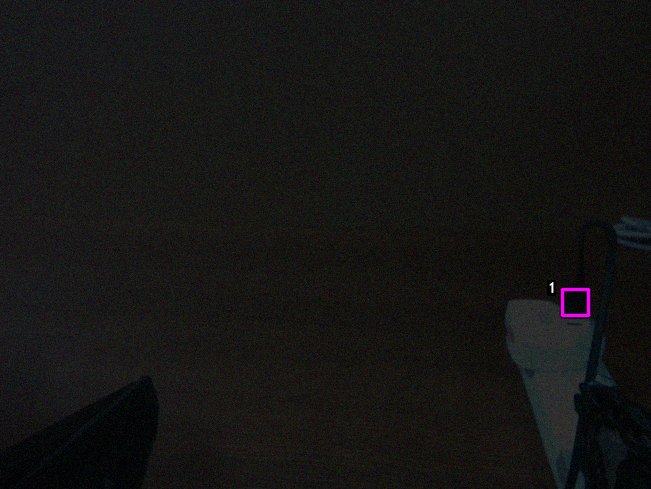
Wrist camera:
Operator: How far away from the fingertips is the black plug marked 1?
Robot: 30.0 centimeters.
